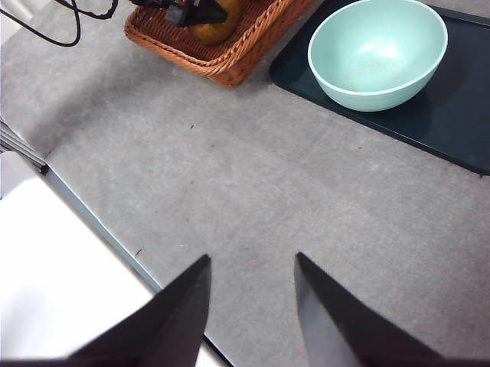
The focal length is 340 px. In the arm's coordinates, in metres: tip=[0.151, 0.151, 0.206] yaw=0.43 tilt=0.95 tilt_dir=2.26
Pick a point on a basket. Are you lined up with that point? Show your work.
Basket: pixel (228, 61)
Going straight down, the gripper lands at: (328, 333)
Error right in the image ≈ -0.066 m
Error up in the image ≈ 0.252 m
Image right, in the arm's axes = (cos(yaw), sin(yaw)) = (cos(0.43), sin(0.43)) = (0.909, 0.417)
Image up, in the arm's axes = (-sin(yaw), cos(yaw)) = (-0.417, 0.909)
Move = error right × image right + error up × image up = -0.066 × (0.909, 0.417) + 0.252 × (-0.417, 0.909) = (-0.165, 0.202) m
New position = tip + move = (0.151, 0.151) + (-0.165, 0.202) = (-0.014, 0.353) m
Distance to move = √((-0.165)² + 0.202²) = 0.261 m
Lined up (within 0.02 m)? 0.261 ≥ 0.02, so no
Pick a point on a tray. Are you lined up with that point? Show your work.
Tray: pixel (445, 121)
Going straight down, the gripper lands at: (328, 333)
Error right in the image ≈ 0.126 m
Error up in the image ≈ 0.176 m
Image right, in the arm's axes = (cos(yaw), sin(yaw)) = (cos(0.43), sin(0.43)) = (0.909, 0.417)
Image up, in the arm's axes = (-sin(yaw), cos(yaw)) = (-0.417, 0.909)
Move = error right × image right + error up × image up = 0.126 × (0.909, 0.417) + 0.176 × (-0.417, 0.909) = (0.041, 0.213) m
New position = tip + move = (0.151, 0.151) + (0.041, 0.213) = (0.192, 0.364) m
Distance to move = √(0.041² + 0.213²) = 0.217 m
Lined up (within 0.02 m)? 0.217 ≥ 0.02, so no
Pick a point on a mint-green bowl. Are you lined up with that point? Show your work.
Mint-green bowl: pixel (375, 53)
Going straight down, the gripper lands at: (328, 333)
Error right in the image ≈ 0.081 m
Error up in the image ≈ 0.272 m
Image right, in the arm's axes = (cos(yaw), sin(yaw)) = (cos(0.43), sin(0.43)) = (0.909, 0.417)
Image up, in the arm's axes = (-sin(yaw), cos(yaw)) = (-0.417, 0.909)
Move = error right × image right + error up × image up = 0.081 × (0.909, 0.417) + 0.272 × (-0.417, 0.909) = (-0.040, 0.281) m
New position = tip + move = (0.151, 0.151) + (-0.040, 0.281) = (0.111, 0.432) m
Distance to move = √((-0.040)² + 0.281²) = 0.284 m
Lined up (within 0.02 m)? 0.284 ≥ 0.02, so no
